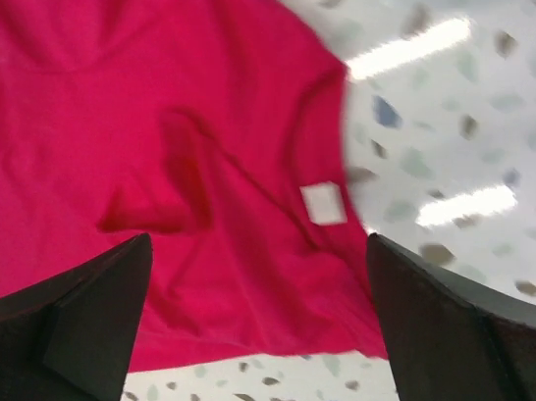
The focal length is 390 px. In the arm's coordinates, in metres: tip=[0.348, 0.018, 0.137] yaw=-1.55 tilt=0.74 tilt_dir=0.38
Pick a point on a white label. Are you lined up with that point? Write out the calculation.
White label: pixel (322, 197)
Spot straight below the gripper: (313, 191)
Offset right in the picture: about 0.007 m
Offset up in the picture: about -0.002 m
Picture right, in the arm's axes = (cos(yaw), sin(yaw)) = (cos(-1.55), sin(-1.55)) = (0.021, -1.000)
Picture up, in the arm's axes = (-sin(yaw), cos(yaw)) = (1.000, 0.021)
Move = offset right * picture right + offset up * picture up = 0.007 * (0.021, -1.000) + (-0.002) * (1.000, 0.021) = (-0.002, -0.007) m
Target = tip + move = (0.348, 0.018) + (-0.002, -0.007) = (0.346, 0.011) m
Distance to move = sqrt((-0.002)^2 + (-0.007)^2) = 0.007 m
Lined up (within 0.02 m)? 0.007 < 0.02, so yes
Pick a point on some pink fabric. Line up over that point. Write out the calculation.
Pink fabric: pixel (151, 97)
Spot straight below the gripper: (313, 191)
Offset right in the picture: about -0.120 m
Offset up in the picture: about 0.065 m
Picture right, in the arm's axes = (cos(yaw), sin(yaw)) = (cos(-1.55), sin(-1.55)) = (0.021, -1.000)
Picture up, in the arm's axes = (-sin(yaw), cos(yaw)) = (1.000, 0.021)
Move = offset right * picture right + offset up * picture up = -0.120 * (0.021, -1.000) + 0.065 * (1.000, 0.021) = (0.062, 0.121) m
Target = tip + move = (0.348, 0.018) + (0.062, 0.121) = (0.410, 0.139) m
Distance to move = sqrt(0.062^2 + 0.121^2) = 0.136 m
Already lined up (within 0.02 m)? 0.136 >= 0.02, so no
